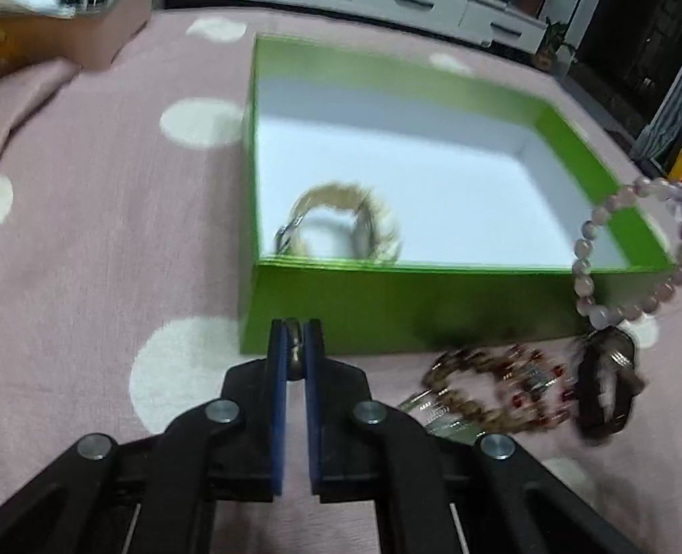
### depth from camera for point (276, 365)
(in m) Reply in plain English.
Looking through the camera, point (276, 365) is about 0.099m away.

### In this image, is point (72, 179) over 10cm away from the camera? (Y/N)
Y

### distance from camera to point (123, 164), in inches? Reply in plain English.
Point (123, 164) appears at a camera distance of 9.3in.

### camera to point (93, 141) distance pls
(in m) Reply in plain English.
The estimated depth of point (93, 141) from the camera is 0.242m.

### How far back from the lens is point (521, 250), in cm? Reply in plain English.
Seen from the camera, point (521, 250) lies at a depth of 29.0cm.

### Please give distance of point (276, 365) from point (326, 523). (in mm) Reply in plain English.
distance from point (276, 365) to point (326, 523) is roughly 98mm

